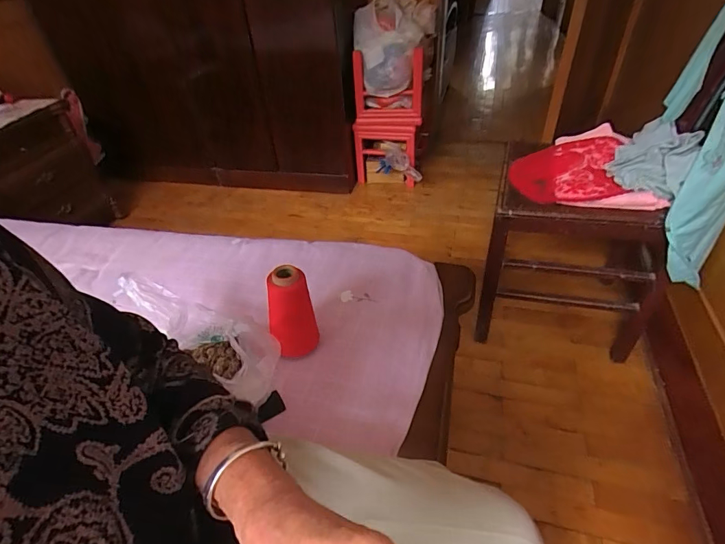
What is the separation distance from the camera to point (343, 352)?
0.655m

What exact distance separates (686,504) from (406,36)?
151.8 centimetres

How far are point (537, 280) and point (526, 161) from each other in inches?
11.86

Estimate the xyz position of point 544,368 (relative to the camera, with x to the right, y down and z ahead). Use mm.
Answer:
(493, 264, 1116)

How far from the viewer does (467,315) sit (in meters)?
1.213

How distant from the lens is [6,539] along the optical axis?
17.3cm

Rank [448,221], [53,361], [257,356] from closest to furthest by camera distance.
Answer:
[53,361]
[257,356]
[448,221]

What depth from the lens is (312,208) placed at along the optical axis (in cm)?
172.1

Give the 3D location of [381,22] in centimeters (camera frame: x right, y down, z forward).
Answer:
(6.0, -84.5, 137.7)

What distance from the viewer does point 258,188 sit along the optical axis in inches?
73.41

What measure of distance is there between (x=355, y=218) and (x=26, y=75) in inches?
53.36

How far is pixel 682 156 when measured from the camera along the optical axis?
2.715 feet

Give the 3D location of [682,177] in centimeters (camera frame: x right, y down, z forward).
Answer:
(62.0, -18.3, 81.7)

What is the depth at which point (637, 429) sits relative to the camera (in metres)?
0.945

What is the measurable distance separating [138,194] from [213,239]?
3.766 ft

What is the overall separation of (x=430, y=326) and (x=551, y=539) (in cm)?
53.2

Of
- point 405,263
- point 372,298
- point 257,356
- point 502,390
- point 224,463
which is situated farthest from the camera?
point 502,390

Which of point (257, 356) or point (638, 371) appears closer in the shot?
point (257, 356)

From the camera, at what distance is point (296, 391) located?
606mm

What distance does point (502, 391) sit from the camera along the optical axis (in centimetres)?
106.8

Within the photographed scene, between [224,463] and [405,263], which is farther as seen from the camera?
[405,263]

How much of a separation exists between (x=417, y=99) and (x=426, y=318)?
1066 mm

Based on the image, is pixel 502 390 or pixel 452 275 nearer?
pixel 452 275
